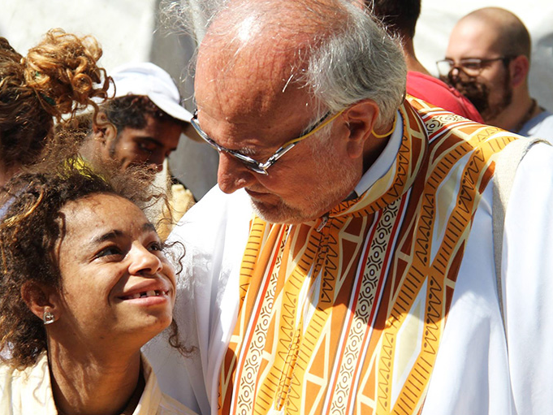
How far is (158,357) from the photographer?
2.65 metres

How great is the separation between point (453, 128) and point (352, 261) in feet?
1.72

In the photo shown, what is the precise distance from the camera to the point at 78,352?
7.69ft

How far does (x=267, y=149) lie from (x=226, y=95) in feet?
0.63

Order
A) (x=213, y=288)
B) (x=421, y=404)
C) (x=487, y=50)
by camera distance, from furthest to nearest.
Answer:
(x=487, y=50), (x=213, y=288), (x=421, y=404)

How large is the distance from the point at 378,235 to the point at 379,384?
0.44 meters

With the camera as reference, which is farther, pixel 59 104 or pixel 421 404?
pixel 59 104

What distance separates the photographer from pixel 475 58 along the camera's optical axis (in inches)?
184

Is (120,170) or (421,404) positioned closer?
(421,404)

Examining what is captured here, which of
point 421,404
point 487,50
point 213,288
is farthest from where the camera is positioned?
point 487,50

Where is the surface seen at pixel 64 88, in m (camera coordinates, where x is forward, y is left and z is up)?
(2.86, 0.79, 0.45)

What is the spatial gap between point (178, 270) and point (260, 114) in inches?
28.2

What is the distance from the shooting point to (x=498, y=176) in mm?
2204

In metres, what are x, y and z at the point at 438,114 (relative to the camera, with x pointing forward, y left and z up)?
(2.55, -0.54, 0.31)

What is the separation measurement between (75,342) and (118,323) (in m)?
0.22

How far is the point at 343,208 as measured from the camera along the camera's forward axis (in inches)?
91.1

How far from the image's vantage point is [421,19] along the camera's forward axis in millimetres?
5387

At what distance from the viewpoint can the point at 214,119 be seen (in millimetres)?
2195

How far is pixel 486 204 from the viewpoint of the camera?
7.21 ft

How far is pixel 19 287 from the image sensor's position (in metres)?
2.37

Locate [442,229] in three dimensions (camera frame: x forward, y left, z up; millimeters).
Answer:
(2212, -477, -63)

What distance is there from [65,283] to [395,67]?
1179 mm

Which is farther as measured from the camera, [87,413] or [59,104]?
[59,104]
